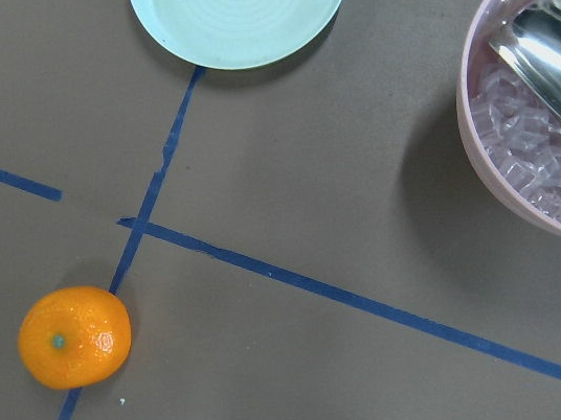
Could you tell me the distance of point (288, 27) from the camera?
0.40 m

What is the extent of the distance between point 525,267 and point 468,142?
0.12 metres

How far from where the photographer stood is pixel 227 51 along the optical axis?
402mm

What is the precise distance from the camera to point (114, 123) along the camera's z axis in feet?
1.34

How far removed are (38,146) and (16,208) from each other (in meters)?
0.06

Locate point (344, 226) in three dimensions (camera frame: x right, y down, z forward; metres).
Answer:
(0.051, 0.013, 0.380)

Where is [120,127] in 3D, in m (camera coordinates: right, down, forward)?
(-0.134, -0.069, 0.409)

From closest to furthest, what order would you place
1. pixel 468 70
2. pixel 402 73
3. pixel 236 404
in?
pixel 468 70
pixel 236 404
pixel 402 73

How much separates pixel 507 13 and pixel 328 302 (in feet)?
0.79

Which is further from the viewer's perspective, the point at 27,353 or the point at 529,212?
the point at 27,353

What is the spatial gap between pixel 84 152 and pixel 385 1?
0.28 meters

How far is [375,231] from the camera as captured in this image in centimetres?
37.7

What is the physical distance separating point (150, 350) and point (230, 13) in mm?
285

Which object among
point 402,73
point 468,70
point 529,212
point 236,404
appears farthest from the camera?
point 402,73

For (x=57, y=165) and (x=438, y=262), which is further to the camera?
(x=57, y=165)

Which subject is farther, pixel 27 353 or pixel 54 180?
pixel 54 180

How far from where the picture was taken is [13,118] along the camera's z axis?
0.42 metres

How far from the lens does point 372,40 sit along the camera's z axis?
0.40m

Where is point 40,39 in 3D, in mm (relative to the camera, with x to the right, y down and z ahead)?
(-209, -149, 427)

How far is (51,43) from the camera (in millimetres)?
426

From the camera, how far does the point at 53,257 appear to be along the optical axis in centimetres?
39.7

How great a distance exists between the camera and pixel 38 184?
0.41 m

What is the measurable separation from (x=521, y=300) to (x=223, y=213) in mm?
238
